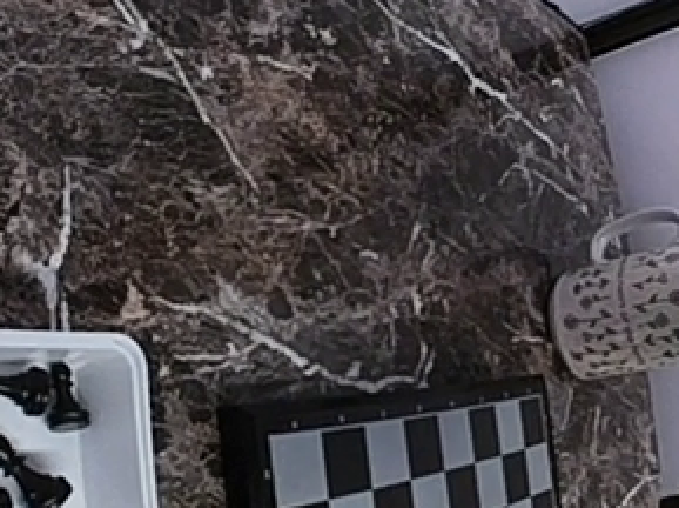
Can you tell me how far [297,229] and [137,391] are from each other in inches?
6.28

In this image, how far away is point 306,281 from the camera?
403 mm

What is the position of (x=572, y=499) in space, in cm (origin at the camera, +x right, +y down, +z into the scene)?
(17.4, 18.5, 57.1)

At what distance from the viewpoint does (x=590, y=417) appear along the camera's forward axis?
625 millimetres

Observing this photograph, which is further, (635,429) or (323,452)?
(635,429)

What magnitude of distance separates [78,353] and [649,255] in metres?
0.438

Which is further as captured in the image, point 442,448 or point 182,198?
point 442,448

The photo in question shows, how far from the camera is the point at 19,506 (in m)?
0.255

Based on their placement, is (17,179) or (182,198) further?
(182,198)

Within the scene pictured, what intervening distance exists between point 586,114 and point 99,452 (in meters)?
0.639

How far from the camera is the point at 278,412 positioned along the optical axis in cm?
34.6

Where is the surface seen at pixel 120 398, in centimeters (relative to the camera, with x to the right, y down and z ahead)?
(-7.4, 5.0, 26.6)

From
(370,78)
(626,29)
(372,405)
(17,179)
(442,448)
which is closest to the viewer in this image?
(17,179)

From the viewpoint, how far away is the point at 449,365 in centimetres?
48.5

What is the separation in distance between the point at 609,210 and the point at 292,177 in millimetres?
453

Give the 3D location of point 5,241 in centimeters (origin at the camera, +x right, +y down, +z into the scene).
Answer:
(-12.3, -0.4, 28.1)

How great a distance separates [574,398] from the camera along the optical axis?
60.6cm

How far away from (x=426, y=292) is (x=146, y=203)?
0.663ft

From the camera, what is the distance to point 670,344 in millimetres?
542

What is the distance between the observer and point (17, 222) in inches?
11.26

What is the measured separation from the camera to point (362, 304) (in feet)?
1.423

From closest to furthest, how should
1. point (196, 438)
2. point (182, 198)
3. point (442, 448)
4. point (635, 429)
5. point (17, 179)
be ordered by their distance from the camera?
point (17, 179), point (196, 438), point (182, 198), point (442, 448), point (635, 429)

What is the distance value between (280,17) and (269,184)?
0.103m
